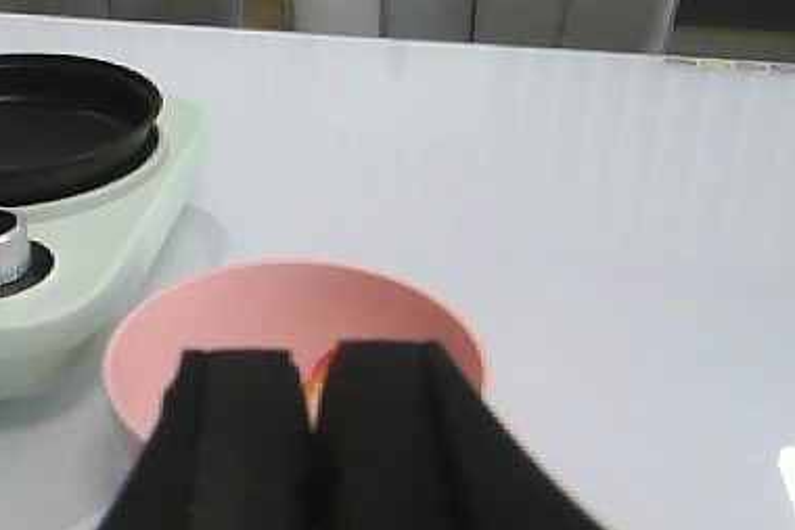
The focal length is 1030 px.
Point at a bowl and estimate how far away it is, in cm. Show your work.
Location: (302, 306)
Edges: (104, 366), (455, 313)
Apparent size = sqrt((455 - 104)^2 + (366 - 313)^2) = 355 px
True size ≈ 13.4 cm
Distance = focal length * true size / apparent size = 1030 * 13.4 / 355 = 38.9 cm
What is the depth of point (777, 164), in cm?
67.7
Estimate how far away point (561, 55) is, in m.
0.88
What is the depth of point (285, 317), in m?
0.41
